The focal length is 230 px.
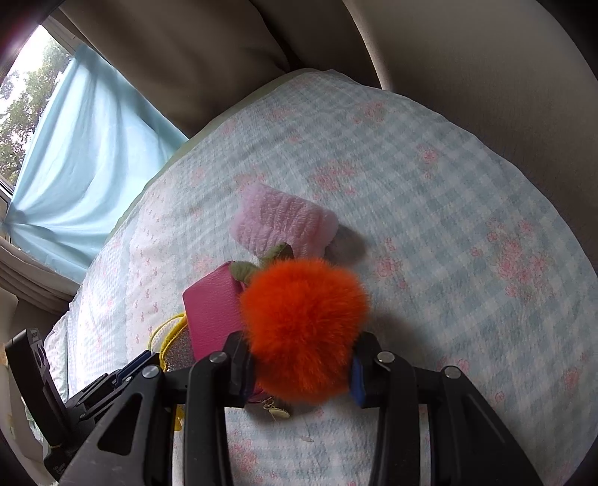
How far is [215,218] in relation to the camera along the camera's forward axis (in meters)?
0.273

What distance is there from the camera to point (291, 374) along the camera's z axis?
83 mm

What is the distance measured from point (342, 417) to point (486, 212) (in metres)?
0.170

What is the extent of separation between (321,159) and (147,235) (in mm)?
364

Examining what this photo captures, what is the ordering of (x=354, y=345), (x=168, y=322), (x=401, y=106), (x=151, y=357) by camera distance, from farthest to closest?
(x=168, y=322) → (x=401, y=106) → (x=151, y=357) → (x=354, y=345)

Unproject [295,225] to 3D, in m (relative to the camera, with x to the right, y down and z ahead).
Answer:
(-0.003, -0.020, 0.148)

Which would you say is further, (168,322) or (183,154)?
(183,154)

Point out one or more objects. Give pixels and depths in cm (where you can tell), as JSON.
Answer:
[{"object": "beige padded headboard", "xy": [467, 75]}, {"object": "orange fluffy ball", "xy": [303, 322], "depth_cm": 8.7}, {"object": "green leaf", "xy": [273, 258]}, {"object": "light blue curtain", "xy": [82, 150]}, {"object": "magenta pouch", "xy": [211, 307], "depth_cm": 15.5}]

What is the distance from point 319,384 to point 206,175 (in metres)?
0.353

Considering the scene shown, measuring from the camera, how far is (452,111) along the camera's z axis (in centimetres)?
30.2

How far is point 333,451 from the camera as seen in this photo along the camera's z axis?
111 millimetres

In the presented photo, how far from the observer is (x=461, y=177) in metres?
0.138

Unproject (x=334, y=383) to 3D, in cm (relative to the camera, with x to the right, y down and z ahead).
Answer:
(1.4, 5.1, 8.2)

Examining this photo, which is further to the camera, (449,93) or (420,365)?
(449,93)

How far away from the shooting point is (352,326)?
0.089 m

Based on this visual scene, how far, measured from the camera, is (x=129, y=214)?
1.826ft

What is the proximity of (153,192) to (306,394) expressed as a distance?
553 millimetres

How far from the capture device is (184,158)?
437 millimetres
